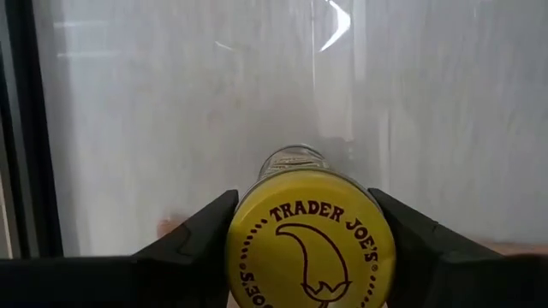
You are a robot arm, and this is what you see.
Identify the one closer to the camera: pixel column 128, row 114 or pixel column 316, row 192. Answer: Pixel column 316, row 192.
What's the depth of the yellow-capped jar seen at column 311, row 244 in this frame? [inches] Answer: About 2.7 in.
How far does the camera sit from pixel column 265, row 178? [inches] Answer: About 3.0 in.
